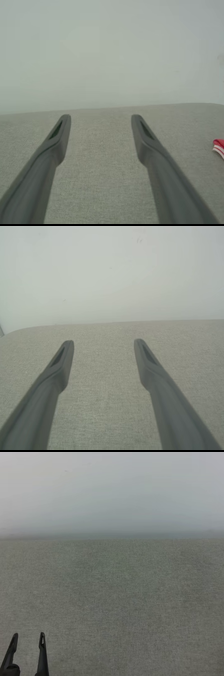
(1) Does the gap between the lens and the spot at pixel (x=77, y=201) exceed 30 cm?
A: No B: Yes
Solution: A: No
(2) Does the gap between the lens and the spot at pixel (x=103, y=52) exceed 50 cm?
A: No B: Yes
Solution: B: Yes
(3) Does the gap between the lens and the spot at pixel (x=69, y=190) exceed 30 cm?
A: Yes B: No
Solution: B: No
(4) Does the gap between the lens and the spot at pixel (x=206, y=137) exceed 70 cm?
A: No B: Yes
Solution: A: No
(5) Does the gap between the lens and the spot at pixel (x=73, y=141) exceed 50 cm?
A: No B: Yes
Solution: A: No
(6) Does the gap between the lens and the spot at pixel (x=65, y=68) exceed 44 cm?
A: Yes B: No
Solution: A: Yes
